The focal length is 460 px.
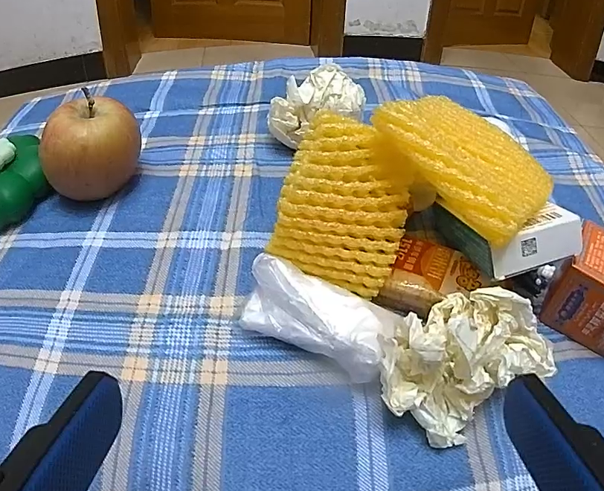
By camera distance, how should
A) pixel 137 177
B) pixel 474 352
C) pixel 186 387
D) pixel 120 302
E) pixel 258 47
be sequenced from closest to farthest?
1. pixel 474 352
2. pixel 186 387
3. pixel 120 302
4. pixel 137 177
5. pixel 258 47

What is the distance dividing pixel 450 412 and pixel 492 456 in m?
0.031

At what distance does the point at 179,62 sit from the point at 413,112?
1855mm

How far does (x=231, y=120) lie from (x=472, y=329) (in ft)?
0.849

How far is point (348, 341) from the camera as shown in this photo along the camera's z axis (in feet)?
0.601

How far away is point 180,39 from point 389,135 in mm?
2150

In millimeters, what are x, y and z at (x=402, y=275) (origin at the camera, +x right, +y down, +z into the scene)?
(47, 14, 213)

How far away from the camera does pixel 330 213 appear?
19.4 centimetres

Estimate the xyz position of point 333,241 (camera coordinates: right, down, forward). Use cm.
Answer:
(1.4, -0.2, 19.7)

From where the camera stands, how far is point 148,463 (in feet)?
0.533

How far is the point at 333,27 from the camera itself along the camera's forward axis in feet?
5.587

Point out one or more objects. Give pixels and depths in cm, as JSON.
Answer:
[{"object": "apple", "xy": [89, 151], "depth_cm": 24.6}, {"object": "crumpled paper", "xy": [463, 355], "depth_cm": 16.1}, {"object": "orange box", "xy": [597, 296], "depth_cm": 18.5}]

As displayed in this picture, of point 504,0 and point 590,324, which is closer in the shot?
point 590,324

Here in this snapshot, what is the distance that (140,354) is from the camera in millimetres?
200

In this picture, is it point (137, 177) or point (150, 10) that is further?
point (150, 10)

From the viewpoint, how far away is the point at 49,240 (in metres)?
0.253

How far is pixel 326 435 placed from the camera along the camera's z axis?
0.175m

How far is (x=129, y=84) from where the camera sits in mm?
399
